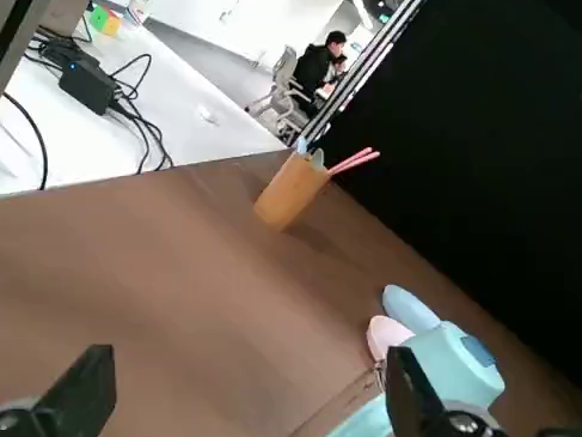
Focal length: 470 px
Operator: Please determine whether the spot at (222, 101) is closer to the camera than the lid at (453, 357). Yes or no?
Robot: No.
